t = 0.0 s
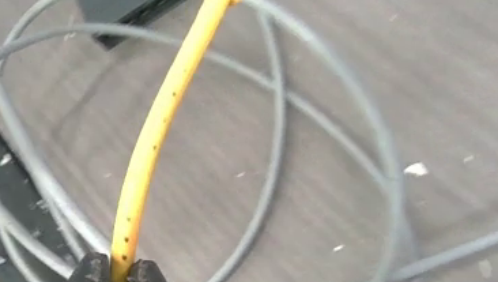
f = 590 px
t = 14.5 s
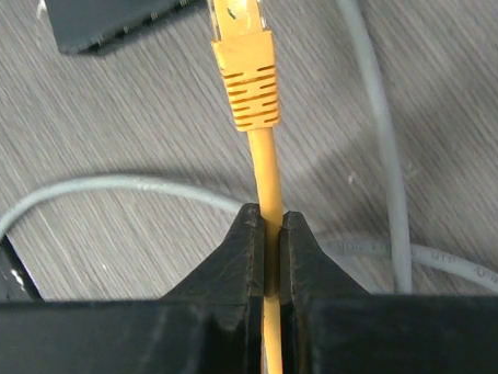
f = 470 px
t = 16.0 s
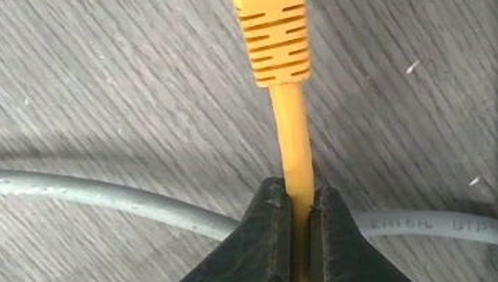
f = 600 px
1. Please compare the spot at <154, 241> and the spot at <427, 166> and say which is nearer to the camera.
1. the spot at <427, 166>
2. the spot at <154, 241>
1
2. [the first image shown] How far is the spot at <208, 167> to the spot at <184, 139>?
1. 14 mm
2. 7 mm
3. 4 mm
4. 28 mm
4
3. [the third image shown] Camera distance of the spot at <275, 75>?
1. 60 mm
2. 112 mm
2
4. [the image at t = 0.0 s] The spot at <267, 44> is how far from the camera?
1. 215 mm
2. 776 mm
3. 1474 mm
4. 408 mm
4
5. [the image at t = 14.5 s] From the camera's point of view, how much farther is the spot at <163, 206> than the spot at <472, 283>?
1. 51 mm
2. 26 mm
1
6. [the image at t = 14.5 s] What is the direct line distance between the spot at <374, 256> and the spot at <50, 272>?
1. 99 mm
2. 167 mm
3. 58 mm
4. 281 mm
2
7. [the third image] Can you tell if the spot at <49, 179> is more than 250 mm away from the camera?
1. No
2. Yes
1
